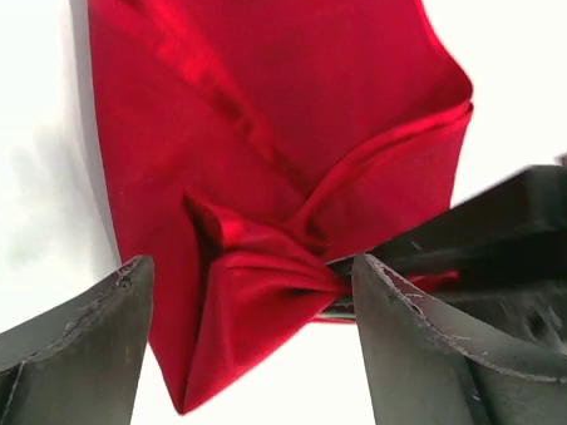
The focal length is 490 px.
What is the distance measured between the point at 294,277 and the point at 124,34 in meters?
0.120

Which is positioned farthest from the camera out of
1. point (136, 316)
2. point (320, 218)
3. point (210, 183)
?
point (320, 218)

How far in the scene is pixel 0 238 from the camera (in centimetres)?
14.8

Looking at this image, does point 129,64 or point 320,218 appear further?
point 320,218

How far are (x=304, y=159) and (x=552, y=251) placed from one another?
11.8 centimetres

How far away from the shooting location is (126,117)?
17.1 cm

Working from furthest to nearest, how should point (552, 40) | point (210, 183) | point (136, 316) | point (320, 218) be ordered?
1. point (552, 40)
2. point (320, 218)
3. point (210, 183)
4. point (136, 316)

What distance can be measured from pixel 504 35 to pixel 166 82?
316mm

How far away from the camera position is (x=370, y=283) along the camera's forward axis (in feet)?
0.423

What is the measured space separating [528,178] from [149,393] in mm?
161

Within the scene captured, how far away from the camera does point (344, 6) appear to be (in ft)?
0.821

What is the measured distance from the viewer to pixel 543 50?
1.490 ft

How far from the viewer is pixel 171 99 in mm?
184

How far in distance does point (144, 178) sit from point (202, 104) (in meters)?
0.040

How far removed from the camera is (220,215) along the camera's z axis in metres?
0.197

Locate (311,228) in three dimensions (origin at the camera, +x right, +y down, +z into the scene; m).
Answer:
(0.014, 0.008, 0.244)

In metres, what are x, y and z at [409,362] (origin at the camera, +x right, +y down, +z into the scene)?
(0.025, 0.029, 0.097)

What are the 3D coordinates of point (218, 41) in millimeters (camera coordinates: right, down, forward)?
(-27, -71, 201)

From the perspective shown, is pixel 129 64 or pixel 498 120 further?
pixel 498 120

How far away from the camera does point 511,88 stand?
411 millimetres

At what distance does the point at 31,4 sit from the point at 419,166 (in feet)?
0.741

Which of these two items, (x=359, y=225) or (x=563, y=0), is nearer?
(x=359, y=225)

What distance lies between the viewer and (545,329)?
0.513 ft
